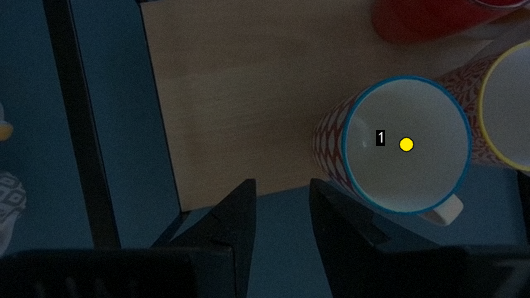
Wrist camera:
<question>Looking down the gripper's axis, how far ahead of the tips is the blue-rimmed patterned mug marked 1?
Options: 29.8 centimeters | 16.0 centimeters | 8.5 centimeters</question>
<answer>8.5 centimeters</answer>
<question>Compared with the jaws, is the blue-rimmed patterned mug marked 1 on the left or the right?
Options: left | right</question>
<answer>right</answer>
